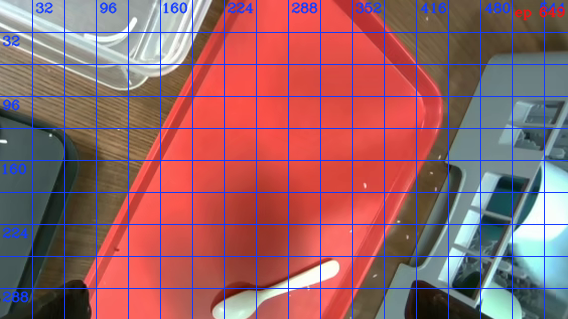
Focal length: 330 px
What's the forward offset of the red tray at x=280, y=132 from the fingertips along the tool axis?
~23.4 centimeters
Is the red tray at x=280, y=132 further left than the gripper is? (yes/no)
no
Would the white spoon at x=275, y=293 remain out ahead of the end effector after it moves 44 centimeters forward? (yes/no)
no
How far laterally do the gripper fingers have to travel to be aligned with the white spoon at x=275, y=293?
2.8 centimeters to the right
